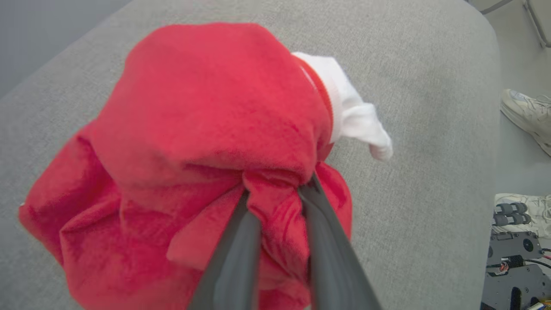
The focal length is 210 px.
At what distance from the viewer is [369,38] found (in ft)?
0.840

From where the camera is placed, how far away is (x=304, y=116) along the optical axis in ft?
0.243

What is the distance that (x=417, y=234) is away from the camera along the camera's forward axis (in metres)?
0.171

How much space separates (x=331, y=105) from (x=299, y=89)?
1.6 centimetres

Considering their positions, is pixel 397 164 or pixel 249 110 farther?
pixel 397 164

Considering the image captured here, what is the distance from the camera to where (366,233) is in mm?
162

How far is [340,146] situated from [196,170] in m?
0.143

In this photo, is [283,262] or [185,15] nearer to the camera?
[283,262]

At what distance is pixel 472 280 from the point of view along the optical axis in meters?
0.171

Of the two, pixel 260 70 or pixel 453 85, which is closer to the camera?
pixel 260 70

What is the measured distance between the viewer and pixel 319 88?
0.265 feet

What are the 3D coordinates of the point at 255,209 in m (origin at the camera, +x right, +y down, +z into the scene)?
(-0.006, 0.021, 0.071)

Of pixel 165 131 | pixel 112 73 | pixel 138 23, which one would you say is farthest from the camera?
pixel 138 23

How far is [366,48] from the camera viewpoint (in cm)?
24.7

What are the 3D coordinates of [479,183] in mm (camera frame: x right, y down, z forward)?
(212, 37, 209)

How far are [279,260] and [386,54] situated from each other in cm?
26.7

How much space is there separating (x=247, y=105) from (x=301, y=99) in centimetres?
1.9

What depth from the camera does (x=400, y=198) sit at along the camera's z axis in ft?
0.588

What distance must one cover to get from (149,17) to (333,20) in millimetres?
220

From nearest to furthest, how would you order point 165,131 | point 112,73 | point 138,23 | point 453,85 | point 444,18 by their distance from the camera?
point 165,131
point 112,73
point 138,23
point 453,85
point 444,18

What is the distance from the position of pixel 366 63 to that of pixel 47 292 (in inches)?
12.87

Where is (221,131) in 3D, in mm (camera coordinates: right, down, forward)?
(-17, -5, 68)

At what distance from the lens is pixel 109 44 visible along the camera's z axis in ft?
0.684
